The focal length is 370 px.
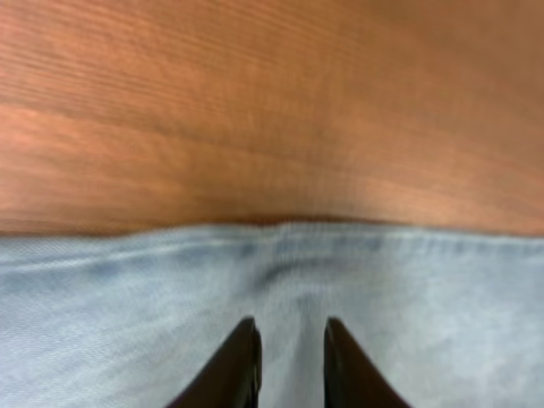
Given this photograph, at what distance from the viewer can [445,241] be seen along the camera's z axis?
7.65 inches

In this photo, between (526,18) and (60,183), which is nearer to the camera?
(60,183)

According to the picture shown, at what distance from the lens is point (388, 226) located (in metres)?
0.177

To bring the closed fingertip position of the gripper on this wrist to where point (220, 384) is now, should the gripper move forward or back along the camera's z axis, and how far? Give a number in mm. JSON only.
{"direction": "back", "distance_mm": 33}

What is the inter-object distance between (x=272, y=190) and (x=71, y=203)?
0.234ft

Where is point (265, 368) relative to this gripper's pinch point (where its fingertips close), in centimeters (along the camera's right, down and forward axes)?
(-0.8, 3.6, 6.2)

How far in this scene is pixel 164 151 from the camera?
134 mm

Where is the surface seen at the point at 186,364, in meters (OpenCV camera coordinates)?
(-0.033, 0.062, 0.143)

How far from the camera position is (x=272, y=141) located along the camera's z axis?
0.150 meters

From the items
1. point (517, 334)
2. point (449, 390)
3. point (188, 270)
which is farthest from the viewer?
point (517, 334)

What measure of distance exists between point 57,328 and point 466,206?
0.650ft

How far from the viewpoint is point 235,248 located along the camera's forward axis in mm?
147

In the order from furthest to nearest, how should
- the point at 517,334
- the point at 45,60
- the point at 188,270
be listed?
the point at 517,334, the point at 188,270, the point at 45,60

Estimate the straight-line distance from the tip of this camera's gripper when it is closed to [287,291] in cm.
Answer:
6.3

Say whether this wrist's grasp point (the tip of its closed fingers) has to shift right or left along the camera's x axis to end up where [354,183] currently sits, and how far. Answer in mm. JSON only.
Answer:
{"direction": "right", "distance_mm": 33}

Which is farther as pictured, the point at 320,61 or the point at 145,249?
the point at 320,61

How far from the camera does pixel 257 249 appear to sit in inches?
5.94

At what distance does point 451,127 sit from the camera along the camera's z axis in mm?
189

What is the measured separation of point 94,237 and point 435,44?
0.581ft

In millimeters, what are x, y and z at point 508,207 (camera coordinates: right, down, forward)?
(144, 2, 214)

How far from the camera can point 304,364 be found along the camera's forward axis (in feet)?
0.539

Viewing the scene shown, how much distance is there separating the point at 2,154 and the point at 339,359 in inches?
4.49

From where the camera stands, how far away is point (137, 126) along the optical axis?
0.130 meters

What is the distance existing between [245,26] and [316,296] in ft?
0.379

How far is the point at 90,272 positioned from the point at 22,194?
0.105 feet

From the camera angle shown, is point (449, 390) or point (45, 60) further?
point (449, 390)

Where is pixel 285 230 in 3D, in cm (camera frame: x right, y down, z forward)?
(0.6, 1.1, 15.5)
